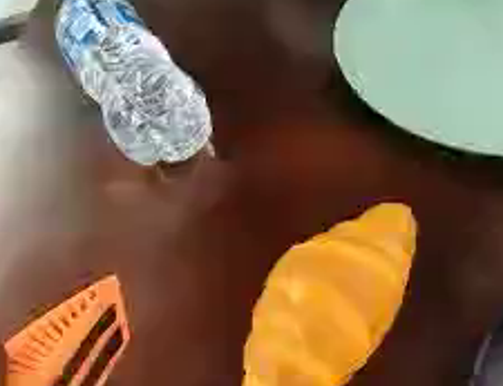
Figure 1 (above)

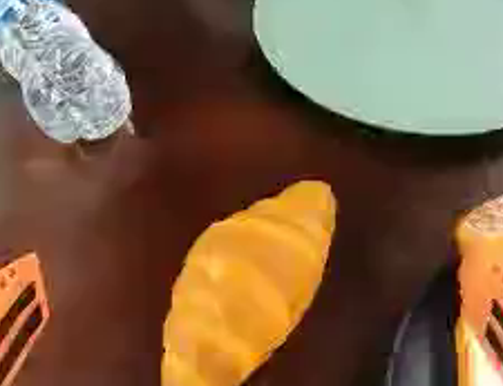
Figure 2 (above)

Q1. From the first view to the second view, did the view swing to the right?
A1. yes

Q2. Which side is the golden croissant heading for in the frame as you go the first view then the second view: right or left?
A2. left

